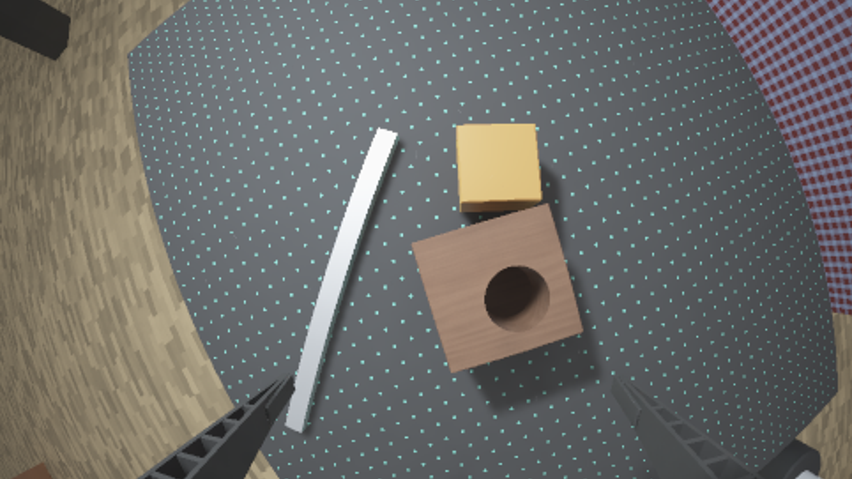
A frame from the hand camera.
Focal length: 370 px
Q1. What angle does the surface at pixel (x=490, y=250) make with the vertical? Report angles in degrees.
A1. ~90°

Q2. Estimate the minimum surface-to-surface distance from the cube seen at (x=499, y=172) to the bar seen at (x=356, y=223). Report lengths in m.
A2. ~0.041 meters

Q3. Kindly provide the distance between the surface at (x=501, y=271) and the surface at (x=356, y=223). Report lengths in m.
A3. ~0.100 meters

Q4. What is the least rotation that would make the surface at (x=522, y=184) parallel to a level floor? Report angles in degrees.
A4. ~0°

